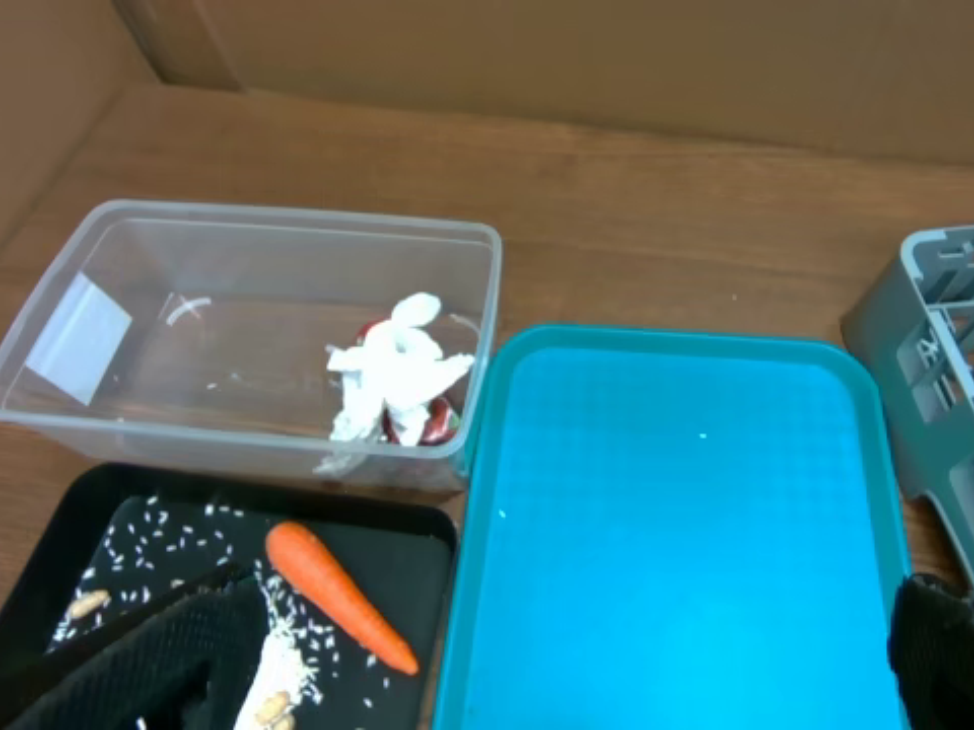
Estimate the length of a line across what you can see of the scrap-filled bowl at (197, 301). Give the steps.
True size ~ 19.7 cm
Edge pixels: (226, 472), (248, 207)
Apparent size = sqrt((248 - 226)**2 + (472 - 207)**2) = 266 px
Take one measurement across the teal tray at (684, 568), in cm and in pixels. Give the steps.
True size ~ 30.4 cm
Edge pixels: (465, 528), (901, 528)
Apparent size = 901 - 465 = 436 px
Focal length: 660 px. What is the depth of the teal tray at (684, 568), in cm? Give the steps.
Depth = focal length * true size / apparent size = 660 * 30.4 / 436 = 46.0 cm
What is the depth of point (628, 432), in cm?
50.6
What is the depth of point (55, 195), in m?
0.63
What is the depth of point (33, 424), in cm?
41.3
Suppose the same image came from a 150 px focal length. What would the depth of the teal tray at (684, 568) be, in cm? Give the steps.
Depth = focal length * true size / apparent size = 150 * 30.4 / 436 = 10.5 cm
